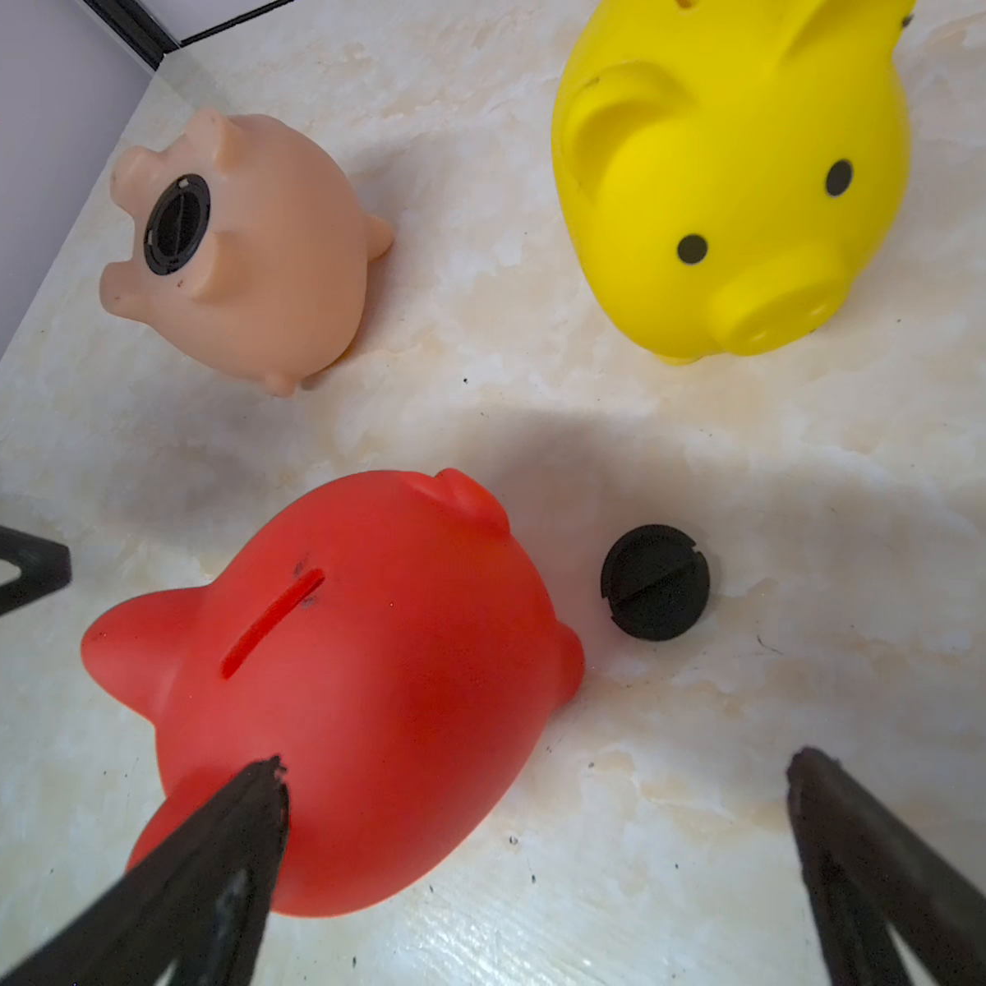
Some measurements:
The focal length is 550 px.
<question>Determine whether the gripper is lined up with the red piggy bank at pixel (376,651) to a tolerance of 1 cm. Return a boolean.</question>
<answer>false</answer>
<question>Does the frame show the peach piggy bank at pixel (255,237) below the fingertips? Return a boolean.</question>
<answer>false</answer>
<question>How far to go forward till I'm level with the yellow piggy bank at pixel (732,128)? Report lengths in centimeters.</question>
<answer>9.3 cm</answer>
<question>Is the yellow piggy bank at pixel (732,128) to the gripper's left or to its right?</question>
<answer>right</answer>
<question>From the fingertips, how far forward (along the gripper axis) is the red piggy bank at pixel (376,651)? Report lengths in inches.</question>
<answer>1.1 in</answer>
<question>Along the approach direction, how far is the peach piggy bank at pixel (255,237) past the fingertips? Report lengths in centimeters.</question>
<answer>18.8 cm</answer>
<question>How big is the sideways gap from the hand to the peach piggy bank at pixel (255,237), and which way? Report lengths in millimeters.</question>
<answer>120 mm to the left</answer>
